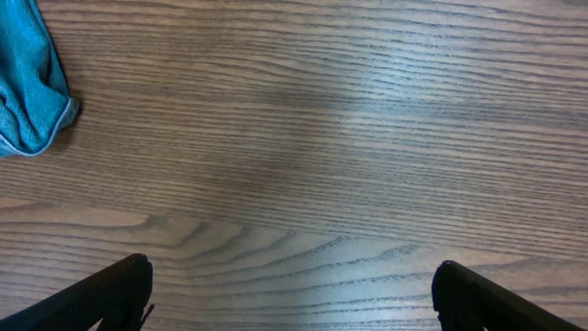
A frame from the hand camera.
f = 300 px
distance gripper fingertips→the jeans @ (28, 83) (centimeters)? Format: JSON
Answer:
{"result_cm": 20.1}
